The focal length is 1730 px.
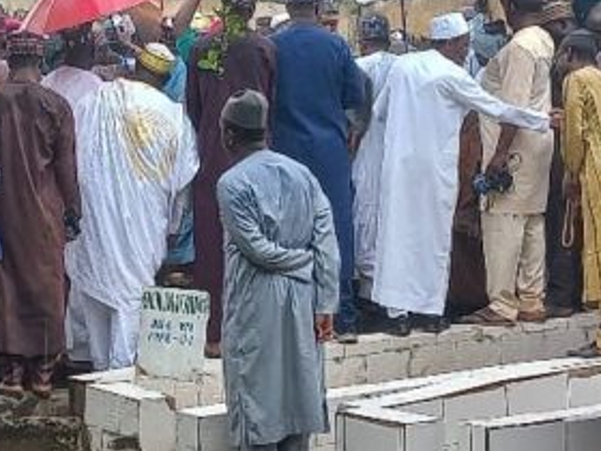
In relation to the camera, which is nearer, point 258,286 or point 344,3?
point 258,286

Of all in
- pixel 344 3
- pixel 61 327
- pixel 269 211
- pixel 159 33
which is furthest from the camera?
pixel 344 3

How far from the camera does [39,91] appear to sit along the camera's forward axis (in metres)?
8.25

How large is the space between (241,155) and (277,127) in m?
1.89

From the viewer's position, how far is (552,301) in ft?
33.5

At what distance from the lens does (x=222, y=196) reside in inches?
266

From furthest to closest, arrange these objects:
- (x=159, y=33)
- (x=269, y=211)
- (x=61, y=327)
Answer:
(x=159, y=33)
(x=61, y=327)
(x=269, y=211)

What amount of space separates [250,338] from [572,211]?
3.40 meters

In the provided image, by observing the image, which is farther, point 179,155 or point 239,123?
point 179,155

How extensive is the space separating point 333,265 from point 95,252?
2238 millimetres

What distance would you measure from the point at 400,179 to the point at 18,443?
2871 mm

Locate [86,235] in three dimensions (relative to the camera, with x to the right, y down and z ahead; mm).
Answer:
(-1100, 51, 8880)

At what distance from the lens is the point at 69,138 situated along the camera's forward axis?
8.37 m

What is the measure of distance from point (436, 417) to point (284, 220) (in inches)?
37.6

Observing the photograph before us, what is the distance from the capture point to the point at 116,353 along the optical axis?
8.91 m

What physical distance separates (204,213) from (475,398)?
2.08 meters

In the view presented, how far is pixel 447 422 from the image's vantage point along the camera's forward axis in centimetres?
721

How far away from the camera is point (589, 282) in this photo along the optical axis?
31.5 ft

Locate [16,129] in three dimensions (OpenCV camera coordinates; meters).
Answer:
(-1.36, -0.46, 8.18)

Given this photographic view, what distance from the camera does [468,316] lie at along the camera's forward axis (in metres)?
9.98

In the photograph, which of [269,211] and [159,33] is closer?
[269,211]

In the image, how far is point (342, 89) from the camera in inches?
351

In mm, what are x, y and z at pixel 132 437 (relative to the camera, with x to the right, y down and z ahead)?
(-719, 906, 7382)
